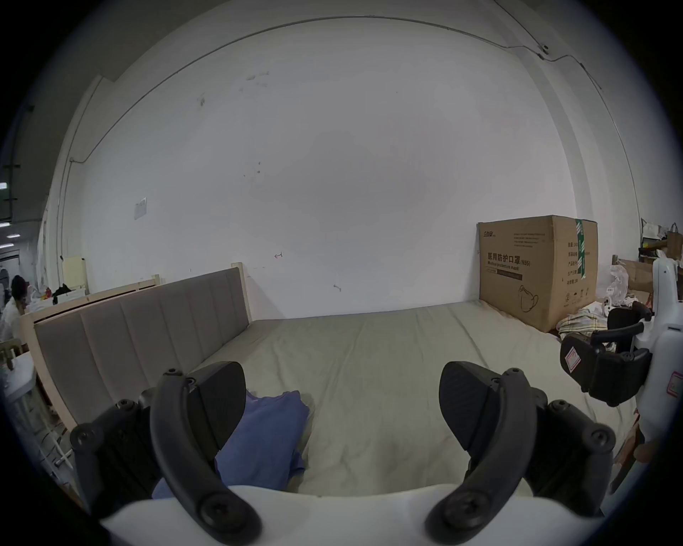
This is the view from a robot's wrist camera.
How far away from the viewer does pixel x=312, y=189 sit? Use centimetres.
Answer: It's roughly 109.8 centimetres from the lens.
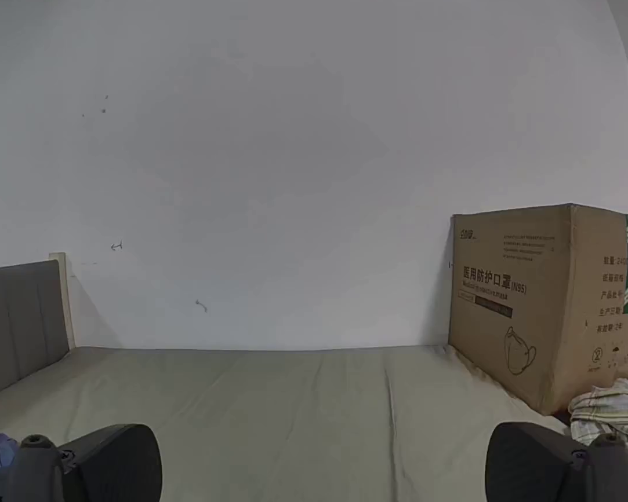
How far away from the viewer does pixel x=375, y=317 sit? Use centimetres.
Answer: It's roughly 115.8 centimetres from the lens.
